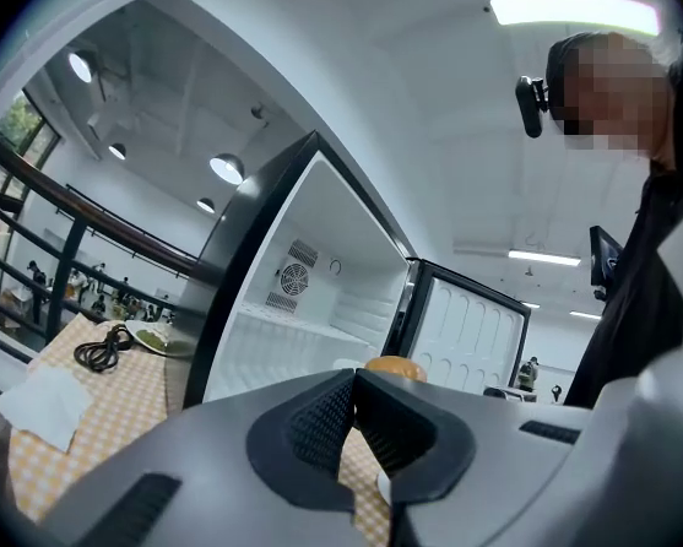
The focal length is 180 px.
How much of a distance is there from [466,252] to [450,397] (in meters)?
5.073

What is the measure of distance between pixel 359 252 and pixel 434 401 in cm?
44.5

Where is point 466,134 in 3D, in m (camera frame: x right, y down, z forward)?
(1.666, -1.915, 1.856)

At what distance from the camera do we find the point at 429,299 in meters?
0.444

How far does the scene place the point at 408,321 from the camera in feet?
1.429

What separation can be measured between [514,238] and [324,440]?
15.419 ft

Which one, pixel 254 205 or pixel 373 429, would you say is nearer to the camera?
pixel 373 429

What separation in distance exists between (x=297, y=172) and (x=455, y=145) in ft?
9.942

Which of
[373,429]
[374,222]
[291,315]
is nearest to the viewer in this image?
[373,429]

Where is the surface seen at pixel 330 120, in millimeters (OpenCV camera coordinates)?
(-93, -1108, 1127)

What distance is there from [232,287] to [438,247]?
3.861m

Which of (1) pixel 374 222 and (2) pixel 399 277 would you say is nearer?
(1) pixel 374 222

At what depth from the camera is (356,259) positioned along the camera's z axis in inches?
21.41

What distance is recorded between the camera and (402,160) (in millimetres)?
1990

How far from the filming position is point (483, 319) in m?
0.433

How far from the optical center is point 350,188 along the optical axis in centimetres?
29.1

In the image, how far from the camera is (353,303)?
0.551m

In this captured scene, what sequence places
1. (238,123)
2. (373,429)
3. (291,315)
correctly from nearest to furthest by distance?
(373,429)
(291,315)
(238,123)

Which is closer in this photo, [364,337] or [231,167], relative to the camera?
[364,337]

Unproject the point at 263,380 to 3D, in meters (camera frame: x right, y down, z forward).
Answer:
(-0.186, 0.250, 0.382)

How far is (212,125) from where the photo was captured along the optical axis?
210.2 centimetres

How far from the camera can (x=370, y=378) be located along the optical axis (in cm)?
9.3

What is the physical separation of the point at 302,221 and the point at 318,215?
61 millimetres
